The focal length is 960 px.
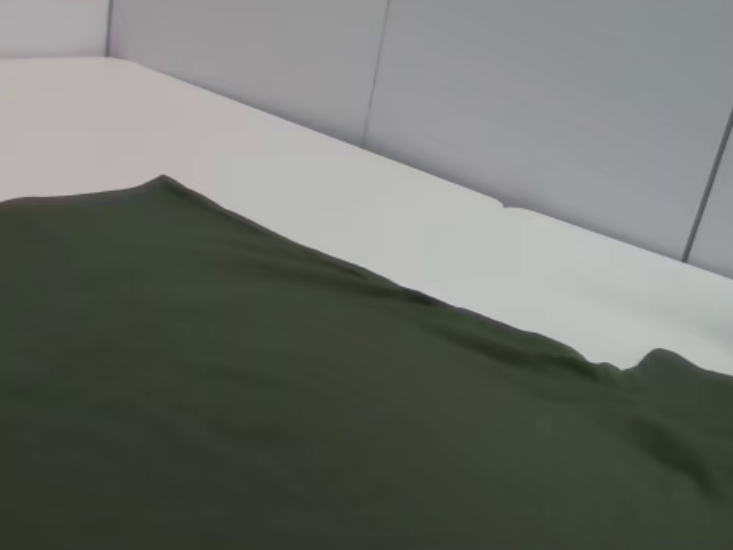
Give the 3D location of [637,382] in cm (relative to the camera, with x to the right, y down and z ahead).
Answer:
(17.0, 6.7, 59.5)

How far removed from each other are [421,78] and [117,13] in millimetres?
417

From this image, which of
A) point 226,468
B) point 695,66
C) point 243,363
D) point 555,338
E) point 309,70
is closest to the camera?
point 226,468

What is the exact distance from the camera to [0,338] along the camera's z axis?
0.515 meters

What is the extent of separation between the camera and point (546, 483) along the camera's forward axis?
0.468m

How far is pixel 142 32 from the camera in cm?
114.8

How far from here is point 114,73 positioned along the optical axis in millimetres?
1127

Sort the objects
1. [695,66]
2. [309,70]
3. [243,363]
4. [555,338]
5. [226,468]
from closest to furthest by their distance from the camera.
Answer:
1. [226,468]
2. [243,363]
3. [555,338]
4. [695,66]
5. [309,70]

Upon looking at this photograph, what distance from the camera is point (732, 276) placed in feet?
2.768

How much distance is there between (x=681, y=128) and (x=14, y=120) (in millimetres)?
592

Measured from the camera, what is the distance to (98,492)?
0.403 m

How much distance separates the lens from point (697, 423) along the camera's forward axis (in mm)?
556

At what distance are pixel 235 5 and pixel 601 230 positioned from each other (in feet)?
1.552

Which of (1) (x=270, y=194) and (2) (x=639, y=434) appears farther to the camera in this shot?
(1) (x=270, y=194)

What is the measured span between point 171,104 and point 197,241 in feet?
1.326

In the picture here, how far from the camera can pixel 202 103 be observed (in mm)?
1079

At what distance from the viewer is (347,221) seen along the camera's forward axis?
0.798 meters

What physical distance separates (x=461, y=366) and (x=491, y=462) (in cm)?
10.3

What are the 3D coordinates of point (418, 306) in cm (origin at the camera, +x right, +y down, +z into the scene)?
(3.5, 2.1, 64.3)

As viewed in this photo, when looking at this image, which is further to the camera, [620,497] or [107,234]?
[107,234]

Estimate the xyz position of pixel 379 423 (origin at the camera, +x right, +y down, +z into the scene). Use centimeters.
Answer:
(0.7, 7.7, 49.4)

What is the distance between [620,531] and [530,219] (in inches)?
19.34

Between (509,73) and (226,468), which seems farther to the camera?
(509,73)
